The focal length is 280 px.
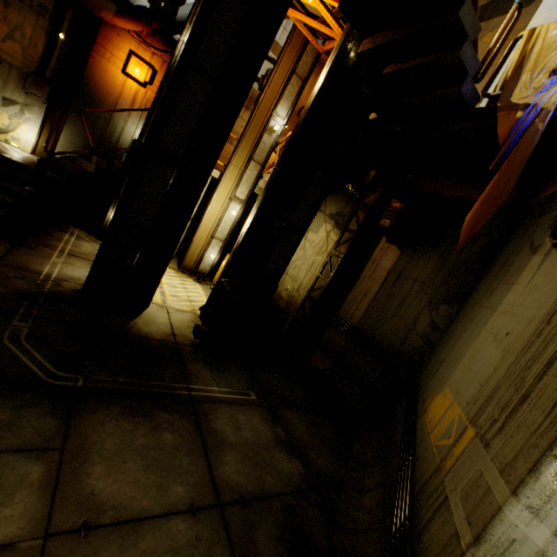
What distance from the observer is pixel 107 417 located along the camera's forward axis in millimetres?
3248

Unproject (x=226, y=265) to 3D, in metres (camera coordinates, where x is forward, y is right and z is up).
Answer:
(6.65, -1.24, 0.30)

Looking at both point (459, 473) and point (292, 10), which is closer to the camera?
point (459, 473)

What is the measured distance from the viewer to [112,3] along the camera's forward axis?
26.1 ft

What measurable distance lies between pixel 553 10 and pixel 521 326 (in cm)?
770

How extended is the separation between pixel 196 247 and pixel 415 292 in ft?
23.1

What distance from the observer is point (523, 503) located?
176cm

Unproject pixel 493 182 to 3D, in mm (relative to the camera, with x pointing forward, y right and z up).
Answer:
(3715, 2862, 1283)

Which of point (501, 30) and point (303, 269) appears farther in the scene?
point (303, 269)

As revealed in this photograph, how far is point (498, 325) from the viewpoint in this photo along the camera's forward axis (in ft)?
11.3

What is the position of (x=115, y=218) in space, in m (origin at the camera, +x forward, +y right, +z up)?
(4.88, -2.86, 1.04)

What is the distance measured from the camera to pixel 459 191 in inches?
247

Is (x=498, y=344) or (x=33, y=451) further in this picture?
(x=498, y=344)

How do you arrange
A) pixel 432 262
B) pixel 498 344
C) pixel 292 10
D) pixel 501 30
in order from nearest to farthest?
pixel 498 344 < pixel 501 30 < pixel 432 262 < pixel 292 10

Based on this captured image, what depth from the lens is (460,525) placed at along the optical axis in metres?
2.10

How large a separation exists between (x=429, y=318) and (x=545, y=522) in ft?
15.1

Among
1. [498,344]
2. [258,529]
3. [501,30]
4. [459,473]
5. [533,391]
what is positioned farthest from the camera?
[501,30]

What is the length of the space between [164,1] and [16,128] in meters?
6.10

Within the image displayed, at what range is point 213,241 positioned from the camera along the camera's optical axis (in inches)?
395

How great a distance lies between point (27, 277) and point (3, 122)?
6906 millimetres

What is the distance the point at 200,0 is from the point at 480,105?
24.7ft

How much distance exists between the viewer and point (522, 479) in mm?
1825

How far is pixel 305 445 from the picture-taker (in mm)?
4527
